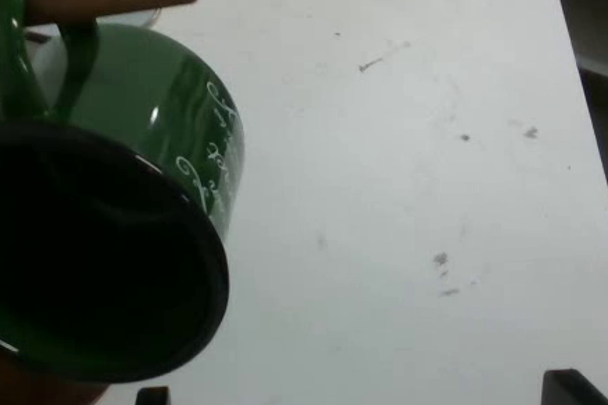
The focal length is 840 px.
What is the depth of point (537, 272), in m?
0.409
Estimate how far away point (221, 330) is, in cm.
35.0
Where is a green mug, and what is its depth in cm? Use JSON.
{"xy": [65, 226], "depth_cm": 31.1}
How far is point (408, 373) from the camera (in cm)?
35.8
